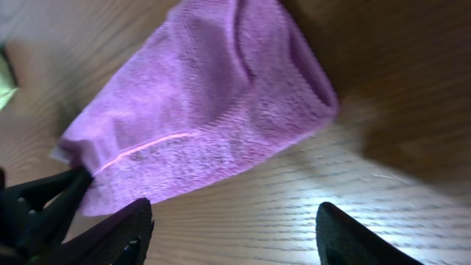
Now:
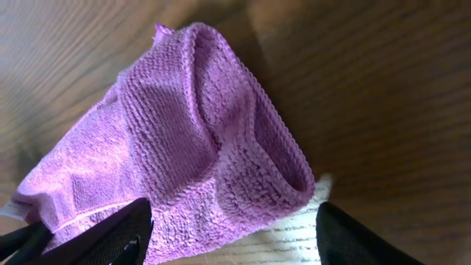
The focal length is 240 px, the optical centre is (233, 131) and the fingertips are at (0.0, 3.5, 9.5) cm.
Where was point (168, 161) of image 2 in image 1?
[211, 87]
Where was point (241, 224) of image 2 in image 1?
[273, 138]
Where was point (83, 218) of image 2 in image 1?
[124, 158]
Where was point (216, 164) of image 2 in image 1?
[251, 91]
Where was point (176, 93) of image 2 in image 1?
[218, 29]
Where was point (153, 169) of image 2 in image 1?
[197, 95]
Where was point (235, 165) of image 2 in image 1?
[270, 86]
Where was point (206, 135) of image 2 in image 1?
[242, 68]
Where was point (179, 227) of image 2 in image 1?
[214, 154]
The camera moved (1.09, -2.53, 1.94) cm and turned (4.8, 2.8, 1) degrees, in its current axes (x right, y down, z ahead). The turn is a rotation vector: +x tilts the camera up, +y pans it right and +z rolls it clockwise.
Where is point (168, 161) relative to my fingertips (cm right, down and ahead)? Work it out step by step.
Match in image 1: (211, 87)
Lens distortion: small
With the camera's turn undone = (211, 87) rotated by (-4.8, -2.8, -1) degrees = (199, 108)
Shift in y = 108 - 161 = -53 px
Pixels from centre = 108 - 131 = -23 px
Depth = (focal length * move down - pixels from centre * move ahead) / shift = (240 * (-2.53) - (-23) * 1.94) / (-53) = (-607.2 - (-44.62)) / (-53) = -562.58 / (-53) = 10.6 cm
Right of the camera = (x - centre x) * depth / focal length = (168 - 233) * 10.6 / 240 = -2.9 cm
Down from the camera = (y - centre y) * depth / focal length = (161 - 131) * 10.6 / 240 = 1.3 cm
From the fingertips = (right, down, depth) - fingertips = (-2.9, 1.3, 10.6) - (0.0, 3.5, 9.5) = (-2.9, -2.2, 1.1) cm
Between the fingers? no
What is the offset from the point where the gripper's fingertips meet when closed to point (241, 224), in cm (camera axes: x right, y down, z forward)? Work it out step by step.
Match in image 1: (273, 138)
Lens distortion: small
With the camera's turn undone = (273, 138) rotated by (-4.8, -2.8, -1) degrees = (262, 158)
Shift in y = 158 - 224 = -66 px
Pixels from centre = 158 - 131 = 27 px
Depth = (focal length * move down - pixels from centre * move ahead) / shift = (240 * (-2.53) - 27 * 1.94) / (-66) = (-607.2 - 52.38) / (-66) = -659.58 / (-66) = 10.0 cm
Right of the camera = (x - centre x) * depth / focal length = (241 - 233) * 10.0 / 240 = 0.3 cm
Down from the camera = (y - centre y) * depth / focal length = (224 - 131) * 10.0 / 240 = 3.9 cm
From the fingertips = (right, down, depth) - fingertips = (0.3, 3.9, 10.0) - (0.0, 3.5, 9.5) = (0.3, 0.4, 0.5) cm
Between the fingers? yes
